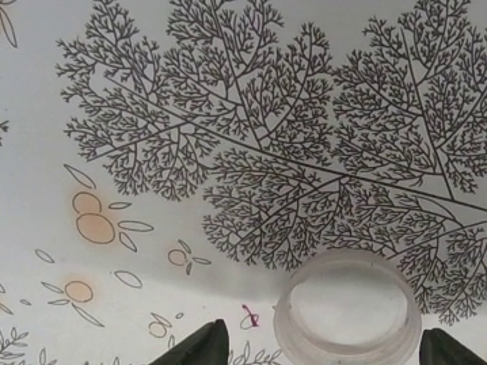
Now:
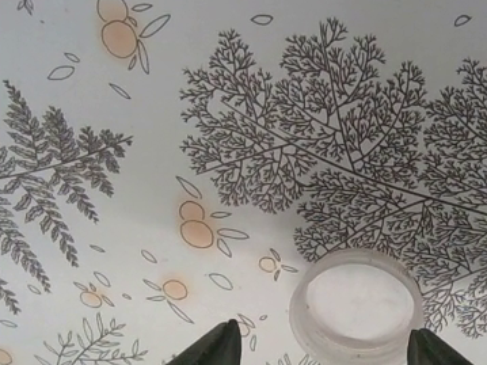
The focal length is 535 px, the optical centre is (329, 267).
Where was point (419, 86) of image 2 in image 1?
[324, 50]
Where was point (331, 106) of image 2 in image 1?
[229, 77]
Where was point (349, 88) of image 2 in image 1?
[246, 56]
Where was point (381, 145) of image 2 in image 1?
[288, 119]
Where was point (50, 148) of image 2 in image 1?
out of view
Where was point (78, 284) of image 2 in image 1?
out of view
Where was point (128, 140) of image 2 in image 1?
[3, 126]
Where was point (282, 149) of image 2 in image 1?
[180, 129]
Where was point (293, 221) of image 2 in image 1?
[200, 209]
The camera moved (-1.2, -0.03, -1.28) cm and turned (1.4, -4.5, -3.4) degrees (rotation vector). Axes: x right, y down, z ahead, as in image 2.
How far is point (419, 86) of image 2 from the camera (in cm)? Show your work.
Same point in image 1: (324, 50)
Lens distortion: small
Corrected for the turn = (324, 50) rotated by (-1.4, 4.5, 3.4) degrees = (378, 66)
Shift in x = 378 - 419 = -41 px
Pixels from centre = 378 - 329 = 49 px
Depth = (focal length * move right - pixels from centre * move ahead) / shift = (535 * (-1.2) - 49 * (-1.28)) / (-41) = (-642 - (-62.72)) / (-41) = -579.28 / (-41) = 14.1 cm
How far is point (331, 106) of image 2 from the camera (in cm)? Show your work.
Same point in image 1: (229, 77)
Lens distortion: small
Corrected for the turn = (229, 77) rotated by (-1.4, 4.5, 3.4) degrees = (283, 89)
Shift in x = 283 - 331 = -48 px
Pixels from centre = 283 - 329 = -46 px
Depth = (focal length * move right - pixels from centre * move ahead) / shift = (535 * (-1.2) - (-46) * (-1.28)) / (-48) = (-642 - 58.88) / (-48) = -700.88 / (-48) = 14.6 cm
